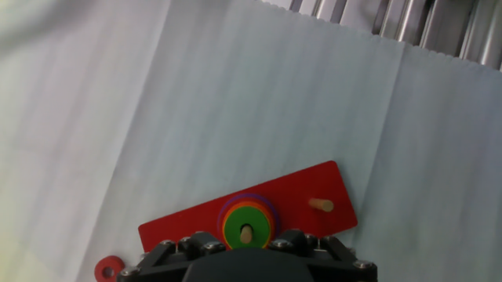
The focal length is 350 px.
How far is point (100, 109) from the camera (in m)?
0.323
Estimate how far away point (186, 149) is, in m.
0.320
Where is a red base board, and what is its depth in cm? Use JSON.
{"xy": [316, 182], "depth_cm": 30.5}
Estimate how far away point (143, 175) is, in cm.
31.7
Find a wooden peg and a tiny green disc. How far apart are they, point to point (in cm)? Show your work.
Wooden peg: pixel (319, 204), depth ~ 25.7 cm
Tiny green disc: pixel (248, 215), depth ~ 27.0 cm
Gap across the image ~ 5.3 cm
Depth gap = 27.0 - 25.7 = 1.3 cm
Total distance = sqrt(gap across the image**2 + depth gap**2) = sqrt(5.3**2 + 1.3**2) = 5.5 cm
